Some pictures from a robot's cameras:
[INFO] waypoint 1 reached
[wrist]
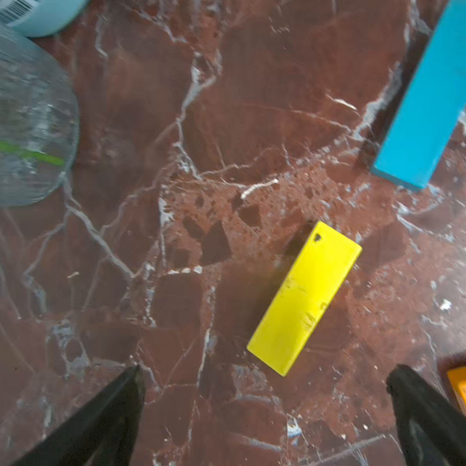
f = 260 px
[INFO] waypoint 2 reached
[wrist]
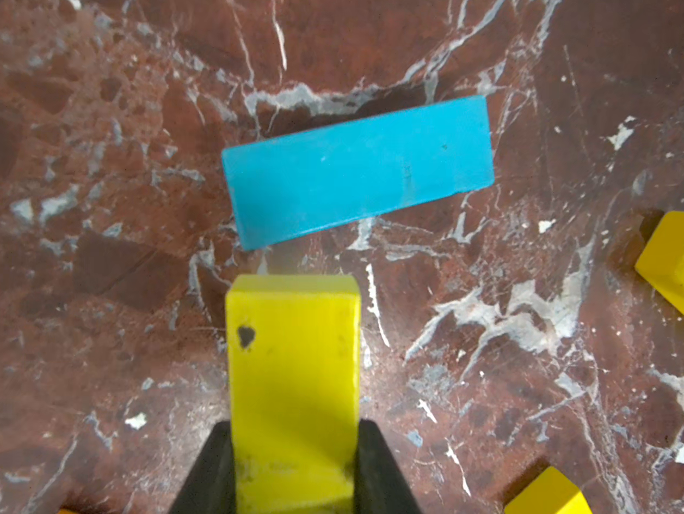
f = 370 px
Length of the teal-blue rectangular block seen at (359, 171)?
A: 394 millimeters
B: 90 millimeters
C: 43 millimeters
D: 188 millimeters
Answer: B
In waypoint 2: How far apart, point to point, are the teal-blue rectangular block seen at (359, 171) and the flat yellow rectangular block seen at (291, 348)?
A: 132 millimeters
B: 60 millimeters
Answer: B
